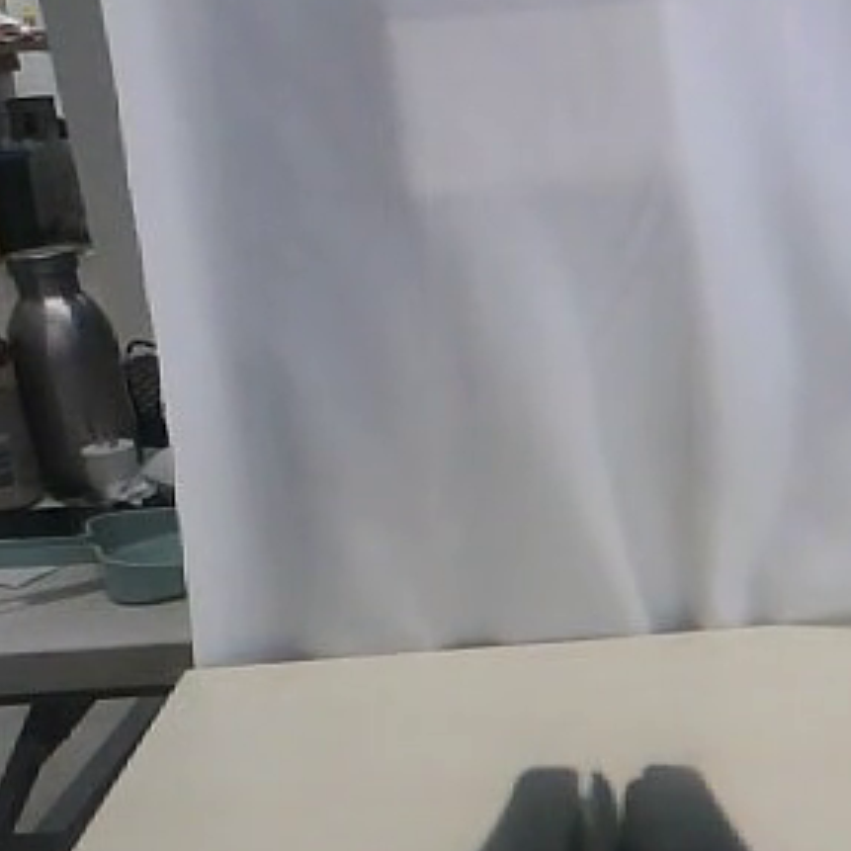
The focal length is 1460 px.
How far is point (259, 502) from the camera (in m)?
0.71
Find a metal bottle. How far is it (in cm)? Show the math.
Position in the image: (63, 342)
Edge pixels: (18, 383), (119, 360)
Apparent size = sqrt((119 - 18)**2 + (383 - 360)**2) = 104 px
True size ~ 7.4 cm
Distance from the camera = focal length * true size / apparent size = 1460 * 7.4 / 104 = 103.9 cm
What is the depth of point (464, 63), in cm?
64.1
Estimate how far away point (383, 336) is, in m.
0.69
